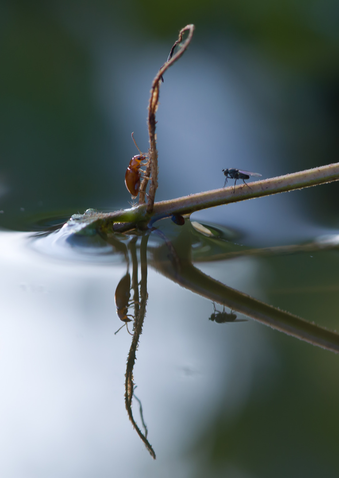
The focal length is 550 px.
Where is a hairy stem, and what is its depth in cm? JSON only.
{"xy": [153, 122], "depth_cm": 3.8}
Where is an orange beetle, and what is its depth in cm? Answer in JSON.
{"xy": [134, 172], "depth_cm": 4.5}
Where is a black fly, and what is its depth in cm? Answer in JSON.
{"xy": [238, 175], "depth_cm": 4.6}
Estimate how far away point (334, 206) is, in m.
0.054
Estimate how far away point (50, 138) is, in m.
0.061
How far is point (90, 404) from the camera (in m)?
0.027
